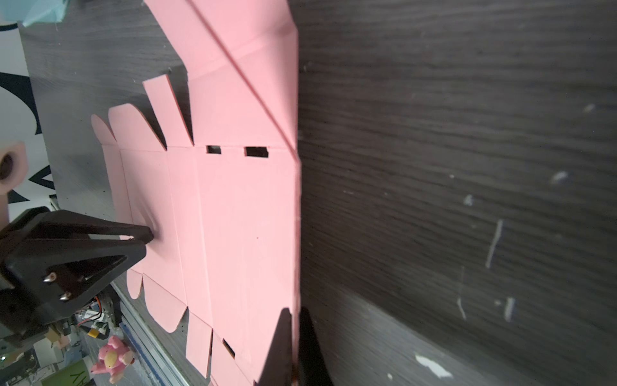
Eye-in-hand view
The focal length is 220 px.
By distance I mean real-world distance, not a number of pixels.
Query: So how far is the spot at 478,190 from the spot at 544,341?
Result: 5.0 cm
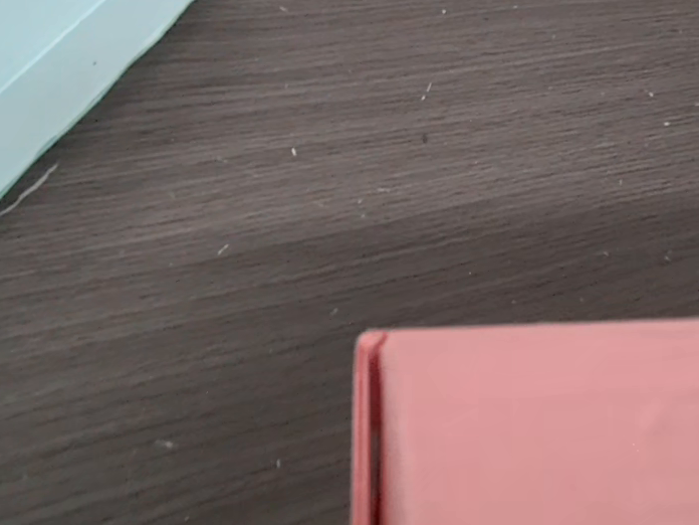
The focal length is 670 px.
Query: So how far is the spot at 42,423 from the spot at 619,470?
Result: 15.7 cm
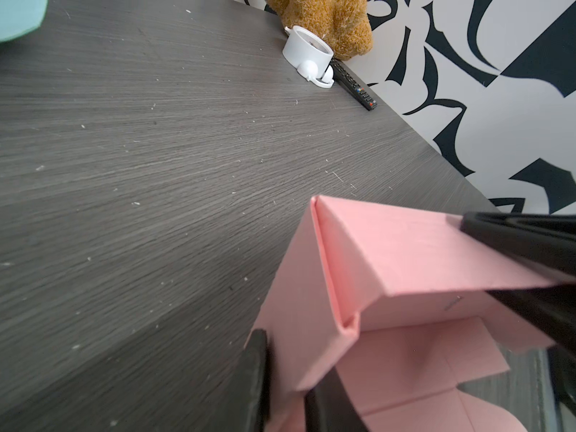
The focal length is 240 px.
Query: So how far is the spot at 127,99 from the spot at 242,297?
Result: 18.1 cm
